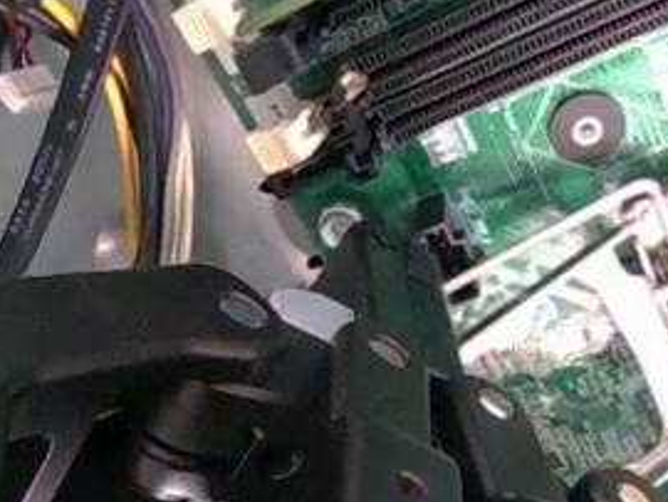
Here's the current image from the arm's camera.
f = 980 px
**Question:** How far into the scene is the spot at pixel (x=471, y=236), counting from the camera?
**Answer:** In this image, the depth of the spot at pixel (x=471, y=236) is roughly 172 millimetres.

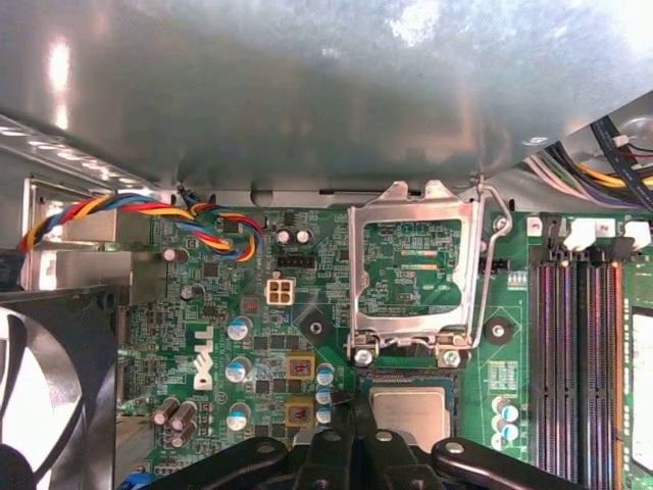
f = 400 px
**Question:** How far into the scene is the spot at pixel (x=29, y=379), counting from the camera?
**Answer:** In this image, the depth of the spot at pixel (x=29, y=379) is roughly 105 millimetres.

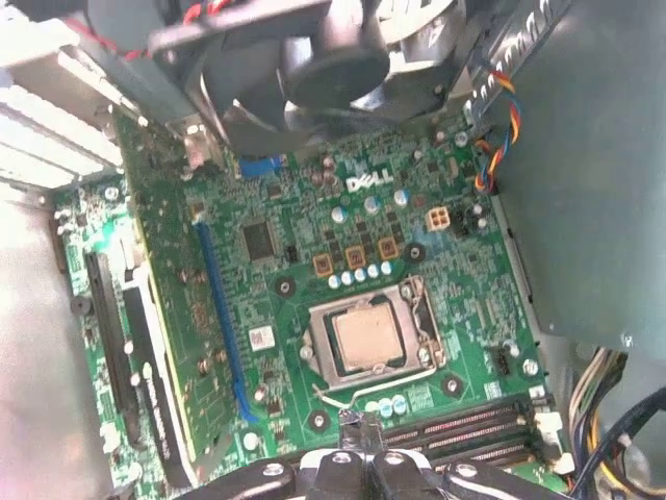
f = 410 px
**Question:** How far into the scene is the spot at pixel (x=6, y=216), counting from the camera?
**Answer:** In this image, the depth of the spot at pixel (x=6, y=216) is roughly 215 millimetres.

